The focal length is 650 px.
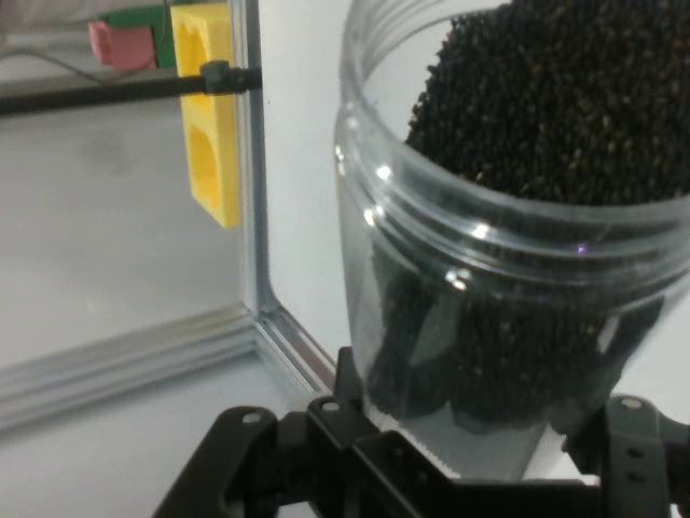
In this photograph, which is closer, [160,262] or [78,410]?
[78,410]

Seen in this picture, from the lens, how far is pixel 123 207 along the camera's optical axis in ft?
4.362

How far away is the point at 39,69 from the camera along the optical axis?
2036mm

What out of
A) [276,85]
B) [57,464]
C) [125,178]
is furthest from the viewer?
[125,178]

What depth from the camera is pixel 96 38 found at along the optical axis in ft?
6.525

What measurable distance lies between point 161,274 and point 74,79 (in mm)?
1043

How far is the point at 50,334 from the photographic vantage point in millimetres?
1006

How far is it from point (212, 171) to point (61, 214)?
46.4cm

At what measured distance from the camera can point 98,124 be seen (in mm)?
1625

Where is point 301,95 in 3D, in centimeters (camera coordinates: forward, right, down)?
(62.1, -4.2, -15.5)

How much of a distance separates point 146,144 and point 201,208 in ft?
1.080

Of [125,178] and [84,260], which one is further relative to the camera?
[125,178]

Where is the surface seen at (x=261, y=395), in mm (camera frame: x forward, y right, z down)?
(931, -119, 195)

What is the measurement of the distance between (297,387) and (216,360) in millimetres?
155

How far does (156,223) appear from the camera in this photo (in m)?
1.298

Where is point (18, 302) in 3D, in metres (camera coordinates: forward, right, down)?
(1.057, -0.524, 0.071)

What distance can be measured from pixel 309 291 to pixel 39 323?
54.0cm

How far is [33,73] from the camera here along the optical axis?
6.566 ft

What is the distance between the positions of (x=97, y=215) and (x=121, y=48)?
86.1 centimetres

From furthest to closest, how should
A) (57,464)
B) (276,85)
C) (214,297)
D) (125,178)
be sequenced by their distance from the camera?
(125,178)
(214,297)
(57,464)
(276,85)

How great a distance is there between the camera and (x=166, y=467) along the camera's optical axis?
80.4cm

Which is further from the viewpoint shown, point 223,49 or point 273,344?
point 273,344

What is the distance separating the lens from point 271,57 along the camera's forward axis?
25.76 inches
